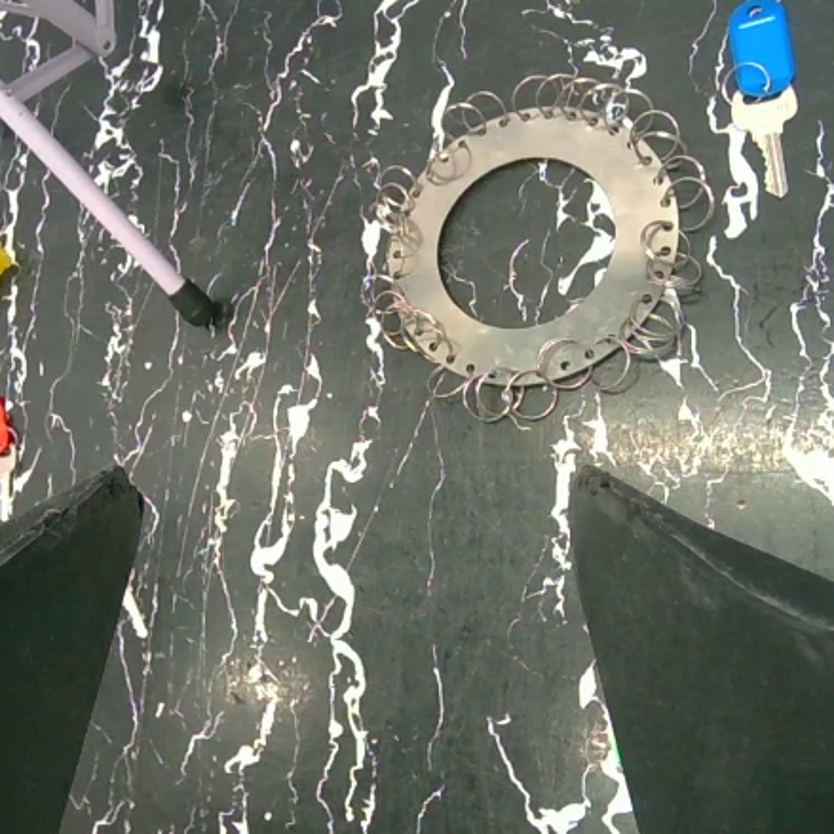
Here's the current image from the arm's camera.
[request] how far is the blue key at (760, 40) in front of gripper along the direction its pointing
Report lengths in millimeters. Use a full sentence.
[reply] The approach depth from the fingertips to the blue key at (760, 40) is about 241 millimeters.
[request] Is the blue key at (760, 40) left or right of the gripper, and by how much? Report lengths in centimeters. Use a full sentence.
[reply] Measured left/right from the fingertips, the blue key at (760, 40) sits 17.6 centimeters right.
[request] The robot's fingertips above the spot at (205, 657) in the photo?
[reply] Yes.
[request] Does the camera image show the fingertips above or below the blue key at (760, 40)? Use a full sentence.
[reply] The fingertips appear below the blue key at (760, 40) in the camera image.
